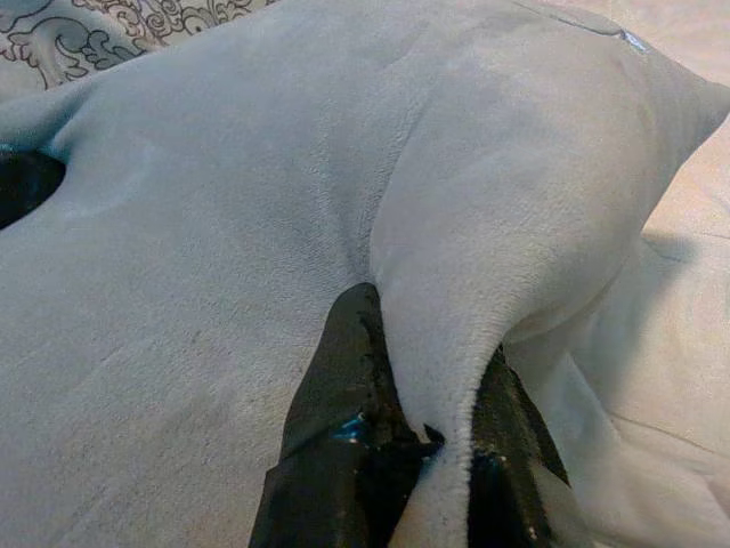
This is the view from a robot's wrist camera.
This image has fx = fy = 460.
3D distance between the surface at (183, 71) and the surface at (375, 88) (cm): 6.5
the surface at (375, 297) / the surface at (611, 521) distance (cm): 24.2
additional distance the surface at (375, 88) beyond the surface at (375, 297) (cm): 3.6
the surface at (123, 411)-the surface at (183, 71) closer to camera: surface at (123, 411)
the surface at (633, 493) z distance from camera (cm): 24.2
